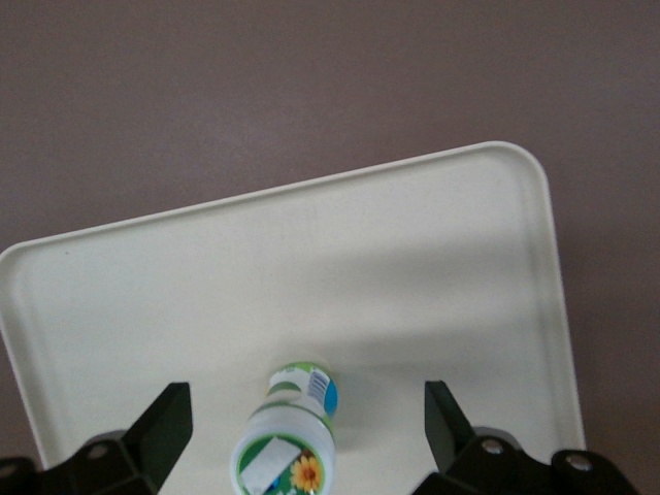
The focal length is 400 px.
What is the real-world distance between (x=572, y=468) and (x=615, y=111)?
25.2 cm

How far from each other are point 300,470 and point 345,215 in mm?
154

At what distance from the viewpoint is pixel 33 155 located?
278mm

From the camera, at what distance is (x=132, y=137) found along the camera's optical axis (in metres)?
0.273

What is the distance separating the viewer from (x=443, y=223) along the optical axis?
0.874 feet

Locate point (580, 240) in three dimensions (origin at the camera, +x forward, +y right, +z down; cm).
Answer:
(26.5, 16.5, -0.5)

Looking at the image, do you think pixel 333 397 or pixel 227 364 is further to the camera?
pixel 227 364

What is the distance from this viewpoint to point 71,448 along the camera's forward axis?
0.301 m

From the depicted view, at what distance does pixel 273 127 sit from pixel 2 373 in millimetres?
277

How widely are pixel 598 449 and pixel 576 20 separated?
0.292 meters

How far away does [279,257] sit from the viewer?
276mm

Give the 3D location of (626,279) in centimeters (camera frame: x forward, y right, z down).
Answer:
(26.6, 19.7, 2.2)

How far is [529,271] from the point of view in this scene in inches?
10.50

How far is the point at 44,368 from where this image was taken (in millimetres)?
295

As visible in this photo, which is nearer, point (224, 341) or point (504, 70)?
point (504, 70)

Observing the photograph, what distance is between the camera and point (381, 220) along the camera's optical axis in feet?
0.881

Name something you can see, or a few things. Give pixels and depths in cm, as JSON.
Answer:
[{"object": "green gum", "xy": [288, 448], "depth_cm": 20.1}, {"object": "tray", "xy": [413, 269], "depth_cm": 27.1}]
